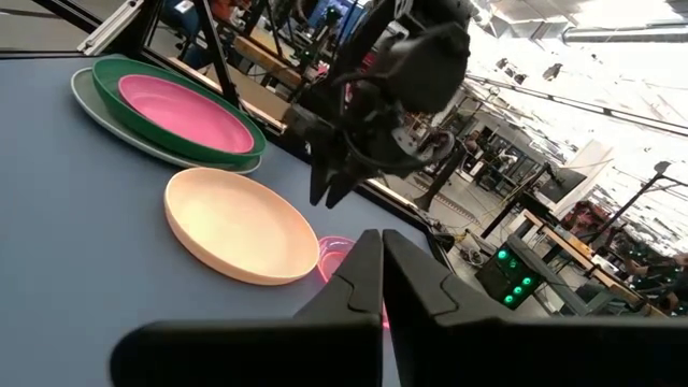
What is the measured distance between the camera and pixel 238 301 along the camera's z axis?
0.306 meters

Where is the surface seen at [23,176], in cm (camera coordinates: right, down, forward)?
(-25.7, -1.4, 28.3)

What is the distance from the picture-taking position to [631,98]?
3.798m

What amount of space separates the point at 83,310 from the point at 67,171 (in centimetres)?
15.8

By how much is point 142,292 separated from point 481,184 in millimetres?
4706

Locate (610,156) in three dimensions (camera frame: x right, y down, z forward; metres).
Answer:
(2.811, -0.392, 3.634)

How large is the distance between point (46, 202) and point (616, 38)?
470.3 centimetres

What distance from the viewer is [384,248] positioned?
0.296ft

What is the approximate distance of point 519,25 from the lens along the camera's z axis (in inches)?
164.17

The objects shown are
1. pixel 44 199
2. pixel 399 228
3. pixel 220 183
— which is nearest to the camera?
pixel 44 199

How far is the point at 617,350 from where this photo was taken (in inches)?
1.38

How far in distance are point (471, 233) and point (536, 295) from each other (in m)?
0.897

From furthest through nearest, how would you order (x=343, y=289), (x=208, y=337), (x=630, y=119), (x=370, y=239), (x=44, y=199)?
(x=630, y=119) > (x=44, y=199) > (x=370, y=239) > (x=343, y=289) > (x=208, y=337)

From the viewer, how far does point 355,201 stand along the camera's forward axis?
2.322 feet

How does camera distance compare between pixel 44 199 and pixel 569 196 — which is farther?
pixel 569 196

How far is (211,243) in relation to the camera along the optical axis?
34.5cm

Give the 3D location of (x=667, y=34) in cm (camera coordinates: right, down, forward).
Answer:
(293.6, -142.8, 314.8)

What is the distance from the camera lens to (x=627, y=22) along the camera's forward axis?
11.212ft

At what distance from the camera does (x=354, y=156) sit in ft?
1.221

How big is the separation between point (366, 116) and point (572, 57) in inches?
188.10

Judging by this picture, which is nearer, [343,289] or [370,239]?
[343,289]

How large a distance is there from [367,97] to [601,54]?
466.2 cm

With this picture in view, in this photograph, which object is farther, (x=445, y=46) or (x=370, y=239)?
(x=445, y=46)
